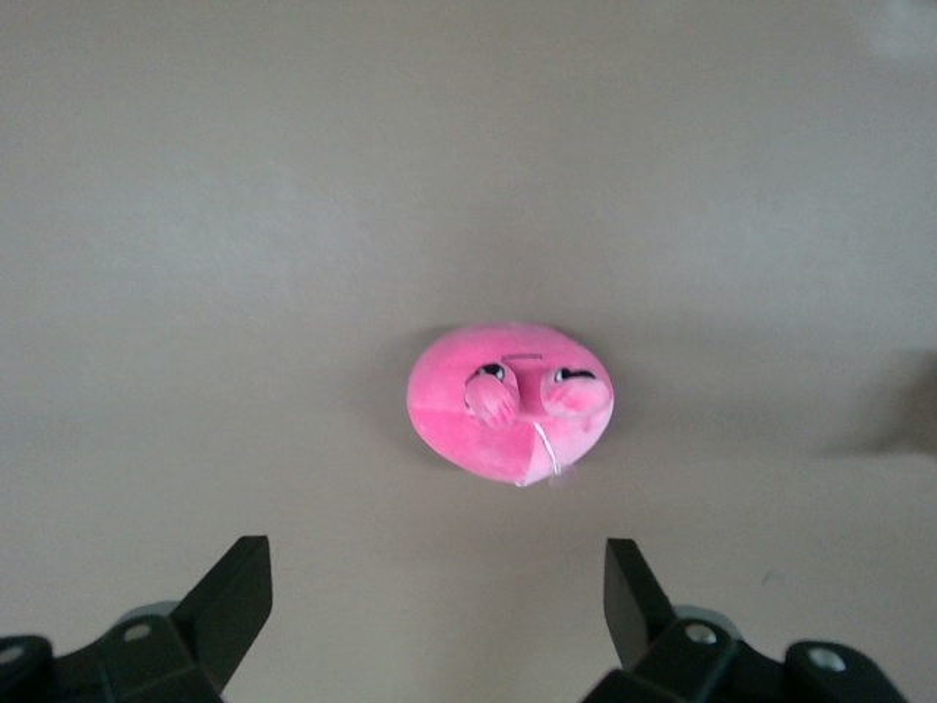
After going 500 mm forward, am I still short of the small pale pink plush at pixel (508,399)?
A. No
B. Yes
A
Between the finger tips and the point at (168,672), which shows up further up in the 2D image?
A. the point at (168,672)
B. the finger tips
B
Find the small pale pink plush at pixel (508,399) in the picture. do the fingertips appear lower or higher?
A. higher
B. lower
B
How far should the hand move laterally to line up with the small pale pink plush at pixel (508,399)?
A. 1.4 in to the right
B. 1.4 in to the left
A
